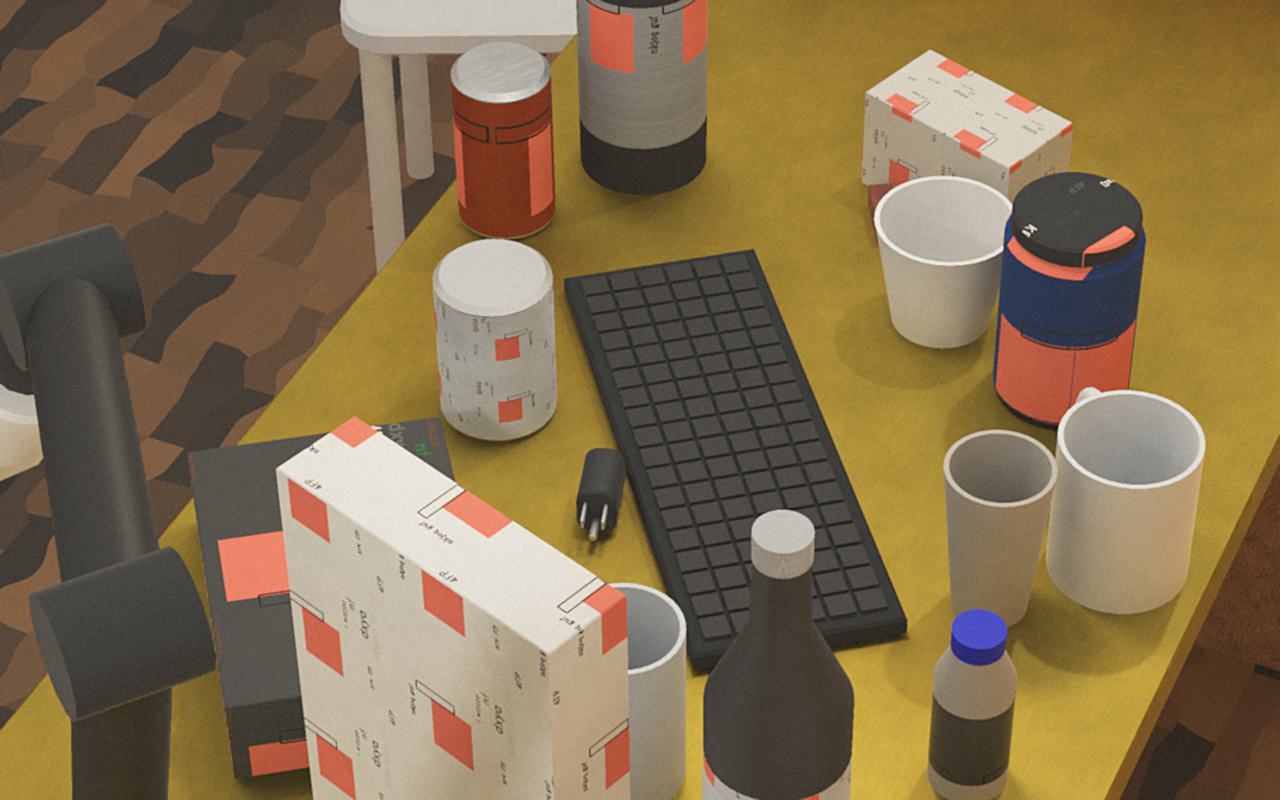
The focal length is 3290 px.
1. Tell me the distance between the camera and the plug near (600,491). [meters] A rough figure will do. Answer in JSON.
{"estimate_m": 2.0}
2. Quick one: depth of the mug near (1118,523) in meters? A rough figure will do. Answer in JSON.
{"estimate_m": 1.9}
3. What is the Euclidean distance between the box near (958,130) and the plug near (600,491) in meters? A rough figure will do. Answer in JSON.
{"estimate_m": 0.4}
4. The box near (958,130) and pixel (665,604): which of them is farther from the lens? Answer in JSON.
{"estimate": "box near (958,130)"}
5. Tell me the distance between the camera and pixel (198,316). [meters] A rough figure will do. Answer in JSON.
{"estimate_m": 3.3}
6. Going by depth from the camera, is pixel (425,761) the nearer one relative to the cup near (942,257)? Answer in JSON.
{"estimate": true}
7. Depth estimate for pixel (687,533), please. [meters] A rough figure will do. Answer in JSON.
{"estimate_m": 2.0}
